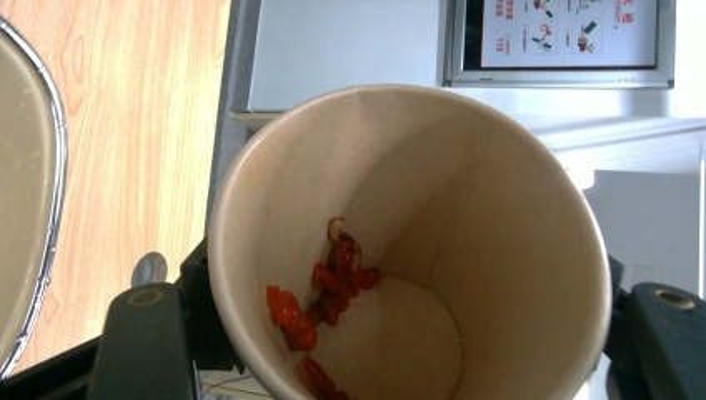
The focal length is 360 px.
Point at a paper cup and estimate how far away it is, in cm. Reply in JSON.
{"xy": [478, 324], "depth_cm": 12.0}
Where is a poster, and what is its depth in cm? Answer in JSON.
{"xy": [550, 34], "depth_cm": 134.8}
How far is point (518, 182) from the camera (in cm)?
9.0
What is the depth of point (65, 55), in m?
0.265
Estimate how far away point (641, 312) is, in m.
0.063
